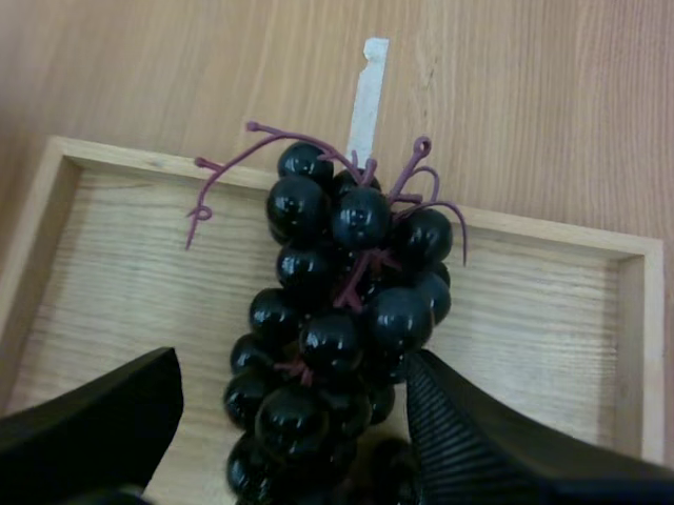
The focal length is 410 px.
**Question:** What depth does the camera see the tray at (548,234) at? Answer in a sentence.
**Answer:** From the lens, the tray at (548,234) is about 16.4 centimeters away.

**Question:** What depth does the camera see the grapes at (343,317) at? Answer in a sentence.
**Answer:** From the lens, the grapes at (343,317) is about 12.4 centimeters away.

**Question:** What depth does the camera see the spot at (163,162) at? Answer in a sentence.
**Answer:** From the lens, the spot at (163,162) is about 17.0 centimeters away.

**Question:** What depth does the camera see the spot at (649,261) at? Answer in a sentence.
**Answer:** From the lens, the spot at (649,261) is about 16.2 centimeters away.

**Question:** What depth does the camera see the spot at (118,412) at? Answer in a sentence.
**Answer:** From the lens, the spot at (118,412) is about 8.6 centimeters away.

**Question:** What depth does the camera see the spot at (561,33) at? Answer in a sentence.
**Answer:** From the lens, the spot at (561,33) is about 20.9 centimeters away.

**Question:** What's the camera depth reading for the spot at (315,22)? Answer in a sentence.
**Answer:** The spot at (315,22) has a depth from the camera of 21.0 centimeters.

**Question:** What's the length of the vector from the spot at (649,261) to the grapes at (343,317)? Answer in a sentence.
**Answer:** As the crow flies, the spot at (649,261) to the grapes at (343,317) is 13.0 centimeters.

